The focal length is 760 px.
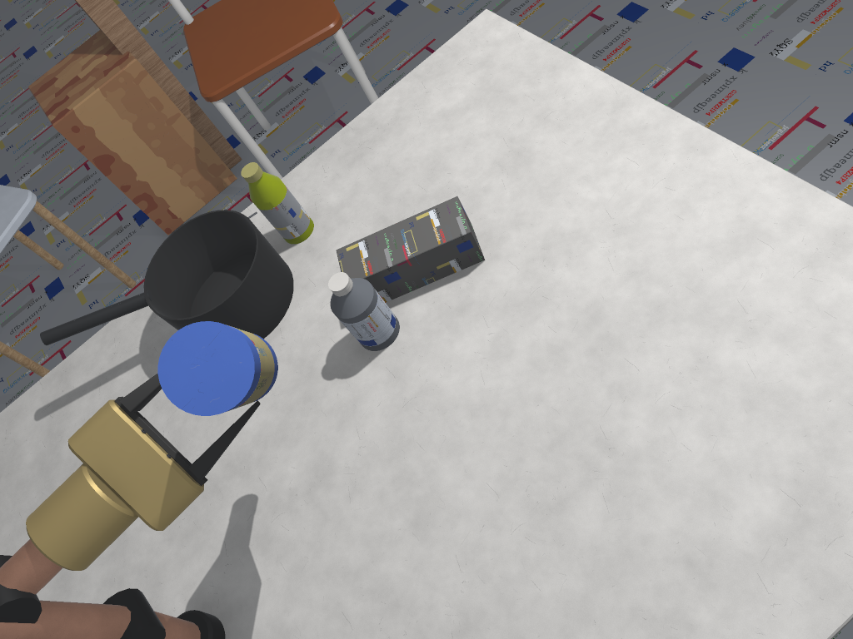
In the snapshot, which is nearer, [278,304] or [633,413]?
[633,413]

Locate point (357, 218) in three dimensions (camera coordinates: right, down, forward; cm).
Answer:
(-11.3, -16.6, 124.1)

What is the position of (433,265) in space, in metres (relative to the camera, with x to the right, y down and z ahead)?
(0.010, -0.077, 1.089)

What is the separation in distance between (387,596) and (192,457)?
384 mm

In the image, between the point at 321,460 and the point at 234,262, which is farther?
the point at 234,262

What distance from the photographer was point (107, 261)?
236.7 cm

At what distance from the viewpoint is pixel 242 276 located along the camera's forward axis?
1260 millimetres

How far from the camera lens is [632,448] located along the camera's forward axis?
89.3 centimetres

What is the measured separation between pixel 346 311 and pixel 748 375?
507mm

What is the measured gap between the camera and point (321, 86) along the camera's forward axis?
8.734 ft

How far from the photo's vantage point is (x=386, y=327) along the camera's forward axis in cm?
106.5

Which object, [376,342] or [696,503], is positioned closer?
[696,503]

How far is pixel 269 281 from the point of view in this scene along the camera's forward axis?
114.4cm

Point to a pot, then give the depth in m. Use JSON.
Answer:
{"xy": [206, 280], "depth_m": 1.286}

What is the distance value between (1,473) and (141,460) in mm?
668

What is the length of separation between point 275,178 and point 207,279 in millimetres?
231

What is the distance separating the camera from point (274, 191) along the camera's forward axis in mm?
1169

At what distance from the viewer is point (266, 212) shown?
46.95 inches
